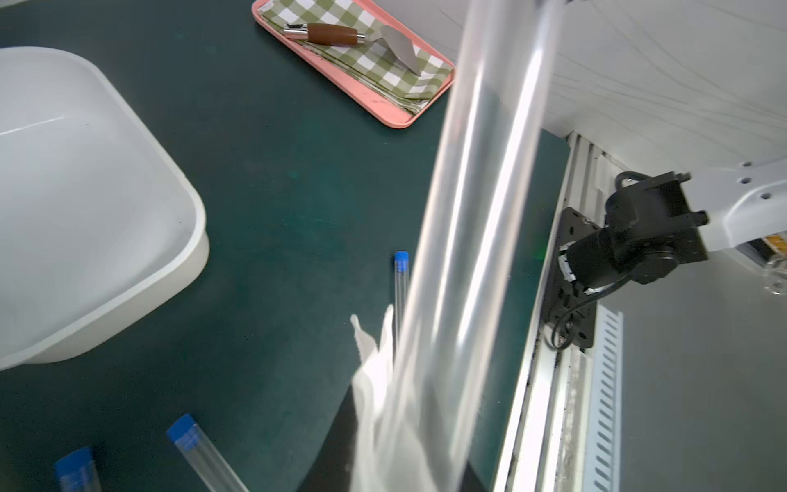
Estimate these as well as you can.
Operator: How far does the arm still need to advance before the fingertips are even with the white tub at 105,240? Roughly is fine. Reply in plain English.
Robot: 16cm ahead.
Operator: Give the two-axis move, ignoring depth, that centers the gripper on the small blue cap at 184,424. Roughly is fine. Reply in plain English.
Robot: Move 15cm to the left and 12cm down to align with the small blue cap at 184,424.
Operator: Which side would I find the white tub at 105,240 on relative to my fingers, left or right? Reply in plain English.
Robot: The answer is left.
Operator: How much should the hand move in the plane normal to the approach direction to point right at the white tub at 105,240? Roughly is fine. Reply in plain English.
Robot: In the tool frame, pointing the fingers straight at the white tub at 105,240 calls for a shift of 26cm to the left and 3cm down.
